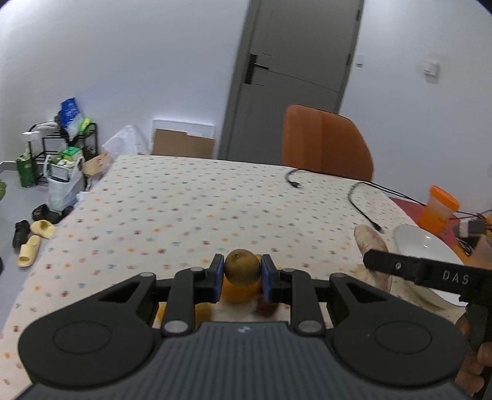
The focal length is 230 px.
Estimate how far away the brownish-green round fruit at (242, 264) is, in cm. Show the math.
Real span ≈ 2.2 cm
Edges: (242, 249), (242, 286)
Span in the image = 286 - 249 = 37 px
Depth = focal length · real span / span in the image = 230 · 2.2 / 37 = 13.7 cm
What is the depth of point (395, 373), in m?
0.034
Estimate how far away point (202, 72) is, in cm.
136.5
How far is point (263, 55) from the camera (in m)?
1.345
